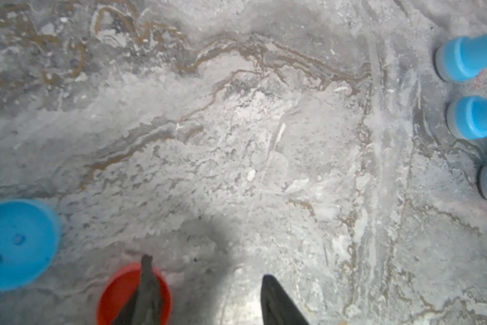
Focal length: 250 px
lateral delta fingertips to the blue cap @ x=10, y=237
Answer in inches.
Close to 2.6 in to the left.
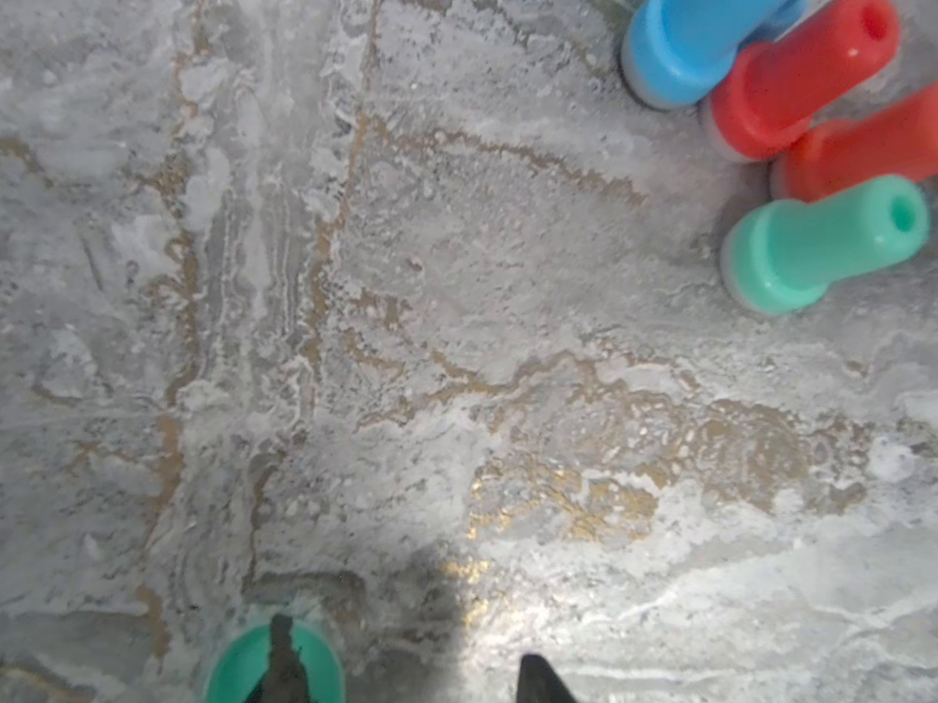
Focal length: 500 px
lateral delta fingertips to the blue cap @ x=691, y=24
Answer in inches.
Close to 2.5 in to the right.
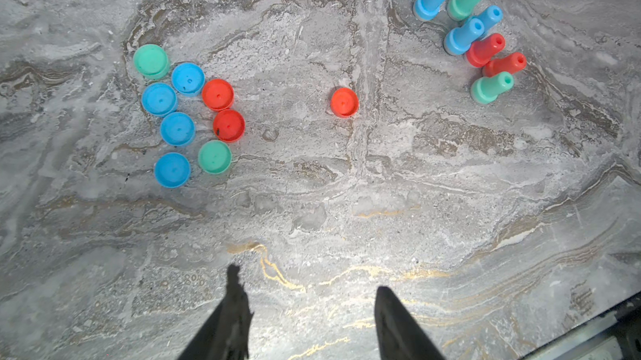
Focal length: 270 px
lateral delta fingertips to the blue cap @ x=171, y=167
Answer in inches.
Close to 4.4 in to the left.
